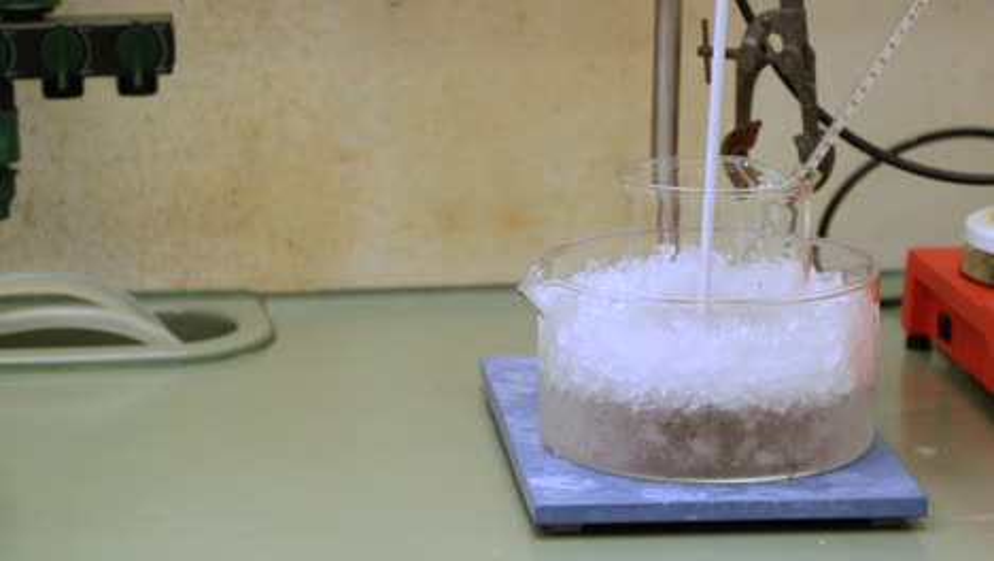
Along its longest axis, how long is the blue ceramic tile in centimetres? Say it as you would aloud.
twenty-three centimetres
Do you know how wide the black valve knob near (62, 62) is in centimetres? Say it as you would aloud.
three centimetres
Edge to edge, how wide is the glass beaker near (704, 355) in centimetres? Say it as you would aloud.
nineteen centimetres
How far into the scene is the glass beaker near (704, 355), counting from the camera in centimetres? Say it as you would aloud.
one hundred fifteen centimetres
how far between the black valve knob near (62, 62) and the blue ceramic tile near (680, 498)
Measure in centimetres. Say it as you would aloud.
fifty-two centimetres
Tell me which of the blue ceramic tile and the black valve knob near (62, 62) is more distant from the lens.
the black valve knob
